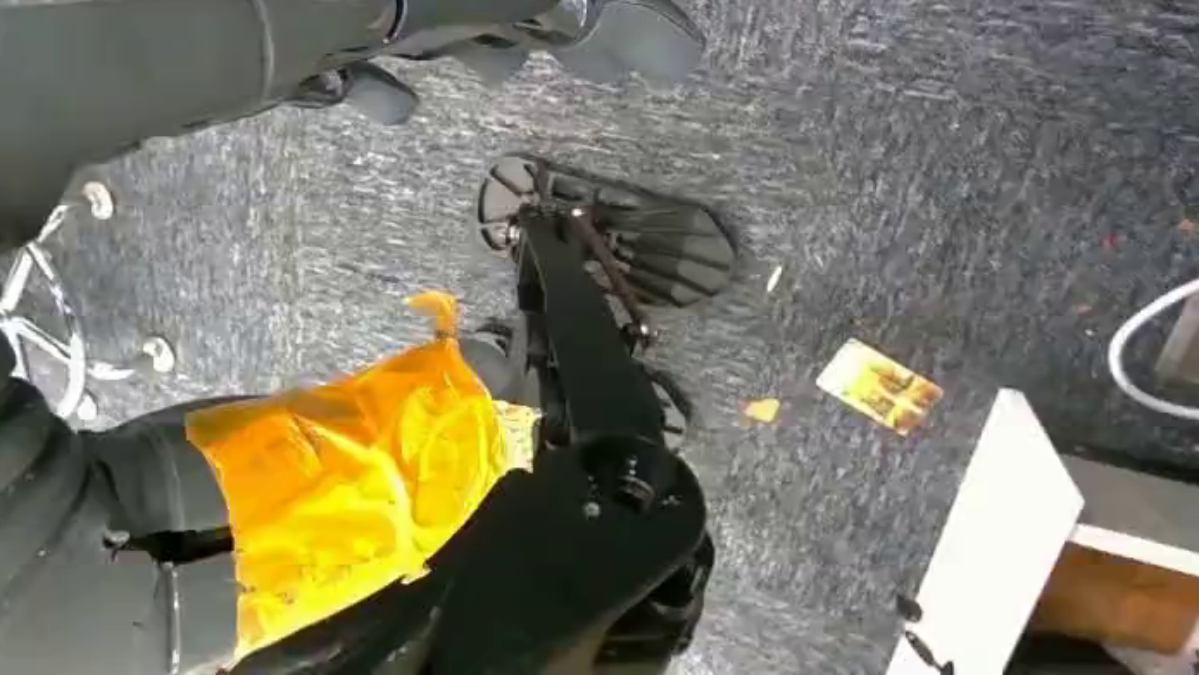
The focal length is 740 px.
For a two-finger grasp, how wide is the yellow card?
5.5 centimetres
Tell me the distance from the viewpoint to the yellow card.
63.0 centimetres
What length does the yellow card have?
9.0 centimetres
